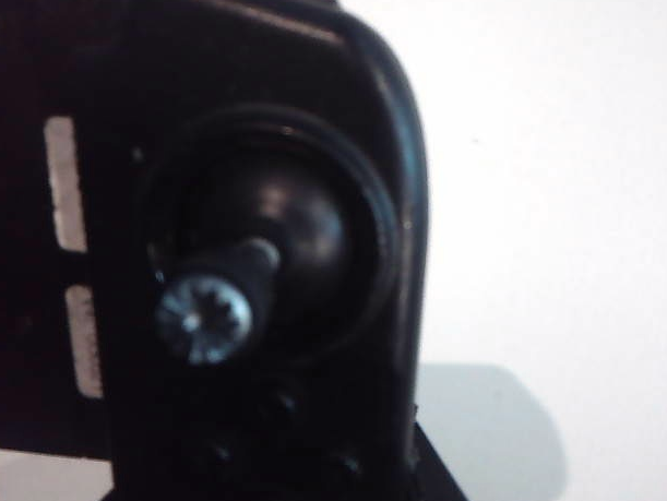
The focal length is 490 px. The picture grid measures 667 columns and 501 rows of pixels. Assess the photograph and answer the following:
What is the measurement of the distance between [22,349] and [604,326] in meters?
0.105

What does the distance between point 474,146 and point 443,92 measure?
0.038ft

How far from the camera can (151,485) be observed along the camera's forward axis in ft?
0.228

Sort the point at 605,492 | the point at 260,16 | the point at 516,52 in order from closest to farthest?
the point at 260,16, the point at 516,52, the point at 605,492

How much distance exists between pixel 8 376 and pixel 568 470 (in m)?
0.113

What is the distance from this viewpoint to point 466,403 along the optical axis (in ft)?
0.361

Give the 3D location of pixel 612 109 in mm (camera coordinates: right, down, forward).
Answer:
(49, -25, 87)

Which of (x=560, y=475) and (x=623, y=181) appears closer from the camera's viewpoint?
(x=623, y=181)

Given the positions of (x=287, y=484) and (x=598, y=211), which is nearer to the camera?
(x=287, y=484)

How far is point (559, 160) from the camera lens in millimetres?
91

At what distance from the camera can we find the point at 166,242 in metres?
0.061

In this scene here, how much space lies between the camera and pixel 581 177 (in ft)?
0.299

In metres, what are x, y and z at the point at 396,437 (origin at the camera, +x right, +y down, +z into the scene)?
(0.008, 0.025, 0.066)

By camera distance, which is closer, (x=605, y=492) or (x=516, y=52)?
(x=516, y=52)

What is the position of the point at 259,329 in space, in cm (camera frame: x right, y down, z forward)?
(-0.8, 0.8, 5.3)

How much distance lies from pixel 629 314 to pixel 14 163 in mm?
109

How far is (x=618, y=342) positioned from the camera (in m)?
0.101

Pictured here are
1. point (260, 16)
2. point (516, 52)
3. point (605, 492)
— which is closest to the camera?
point (260, 16)

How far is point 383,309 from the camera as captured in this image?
0.060 m

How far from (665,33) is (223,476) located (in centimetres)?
9.9

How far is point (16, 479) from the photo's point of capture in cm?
13.0

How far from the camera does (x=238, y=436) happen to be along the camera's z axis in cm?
6.5
